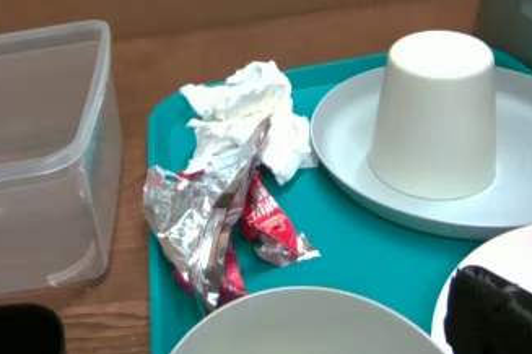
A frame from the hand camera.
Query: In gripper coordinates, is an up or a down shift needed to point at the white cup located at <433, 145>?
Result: down
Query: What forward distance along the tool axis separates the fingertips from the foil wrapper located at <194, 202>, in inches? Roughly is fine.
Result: 7
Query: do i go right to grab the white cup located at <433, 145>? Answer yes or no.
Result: yes
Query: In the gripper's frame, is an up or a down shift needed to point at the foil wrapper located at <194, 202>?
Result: down
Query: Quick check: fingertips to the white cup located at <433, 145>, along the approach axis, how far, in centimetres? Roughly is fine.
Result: 19
